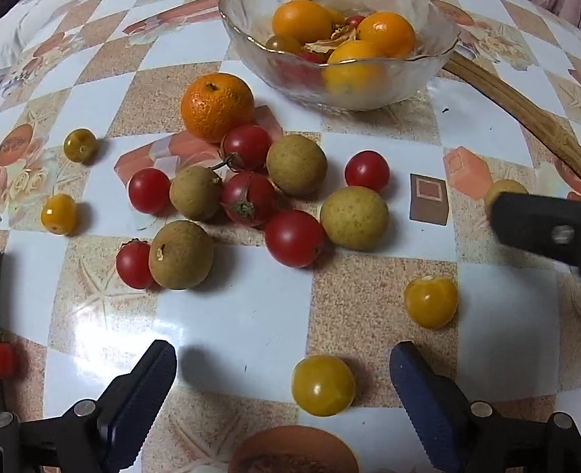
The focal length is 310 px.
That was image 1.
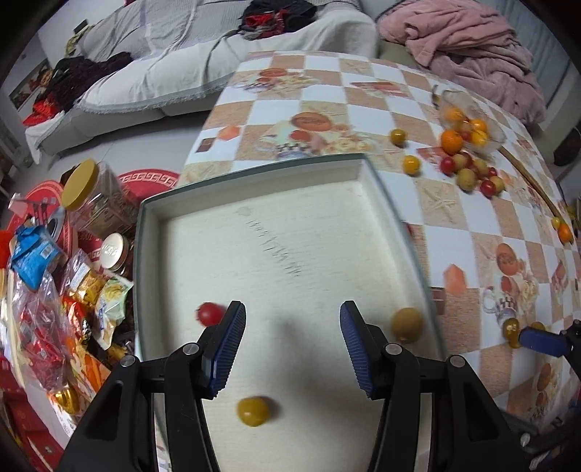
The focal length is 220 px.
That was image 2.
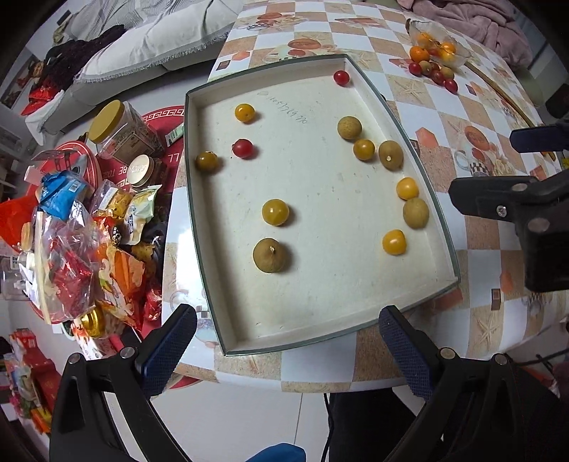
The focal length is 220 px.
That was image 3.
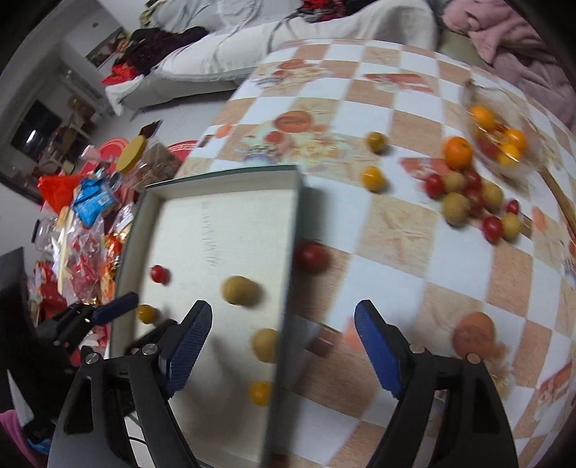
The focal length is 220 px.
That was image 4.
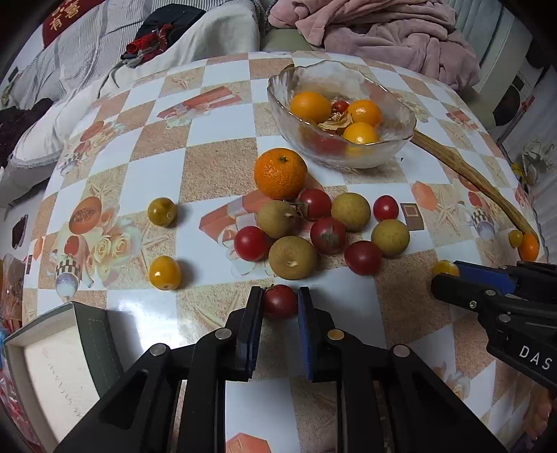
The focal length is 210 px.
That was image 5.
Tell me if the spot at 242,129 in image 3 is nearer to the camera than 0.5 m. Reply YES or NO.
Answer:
YES
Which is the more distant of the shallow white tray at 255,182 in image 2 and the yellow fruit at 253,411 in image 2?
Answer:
The shallow white tray
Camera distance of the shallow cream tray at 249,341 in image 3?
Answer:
0.180 m
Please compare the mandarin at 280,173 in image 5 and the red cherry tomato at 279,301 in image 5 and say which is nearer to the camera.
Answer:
The red cherry tomato
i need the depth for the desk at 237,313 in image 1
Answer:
0.125 m
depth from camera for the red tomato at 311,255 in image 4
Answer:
0.171 m
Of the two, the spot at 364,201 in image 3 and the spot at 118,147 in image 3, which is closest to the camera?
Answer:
The spot at 364,201 in image 3
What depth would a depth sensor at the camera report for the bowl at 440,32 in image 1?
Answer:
0.135 m
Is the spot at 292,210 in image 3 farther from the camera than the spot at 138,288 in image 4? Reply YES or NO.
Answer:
NO
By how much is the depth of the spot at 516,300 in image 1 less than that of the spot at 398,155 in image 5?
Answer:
0.061 m
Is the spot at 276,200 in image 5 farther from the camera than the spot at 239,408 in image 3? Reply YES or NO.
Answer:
NO
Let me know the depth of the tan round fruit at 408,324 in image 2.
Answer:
0.140 m
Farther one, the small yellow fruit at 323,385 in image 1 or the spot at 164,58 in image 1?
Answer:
The spot at 164,58 in image 1
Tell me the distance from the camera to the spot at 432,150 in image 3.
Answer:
0.199 m
